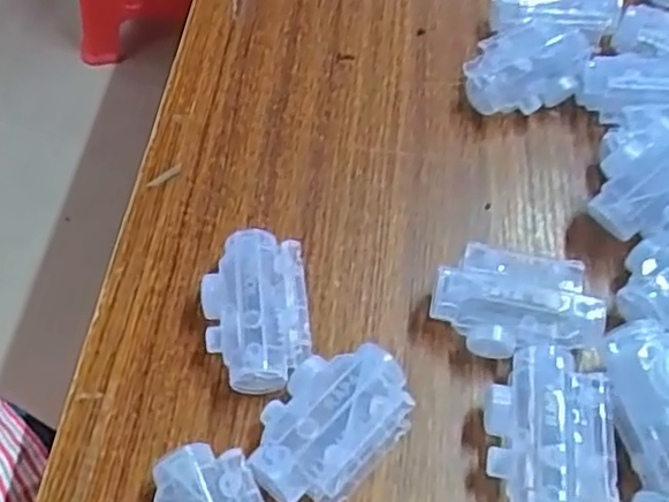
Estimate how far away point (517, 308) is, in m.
0.31
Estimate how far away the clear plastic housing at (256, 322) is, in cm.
32.8
